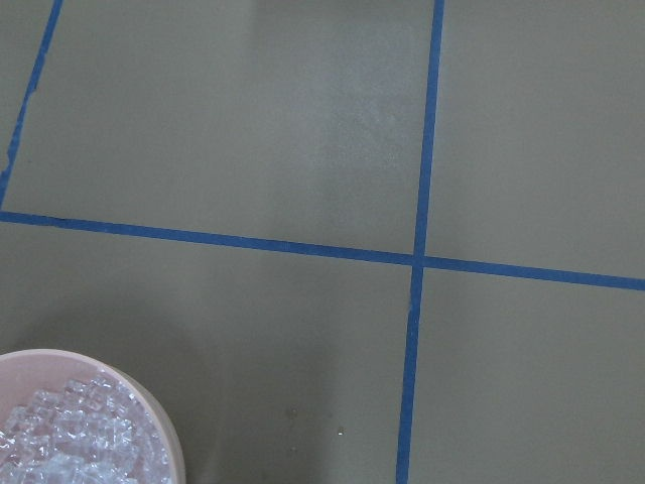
Comparing pixel (392, 426) with pixel (211, 80), the nearer to the camera is pixel (392, 426).
Pixel (615, 288) sits 40.6 centimetres from the camera.
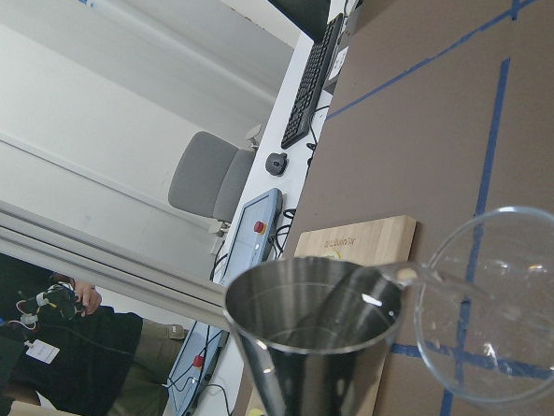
Comparing pixel (158, 7) with pixel (320, 378), the nearer to the camera is pixel (320, 378).
Pixel (30, 179) sits 234.2 centimetres from the camera.
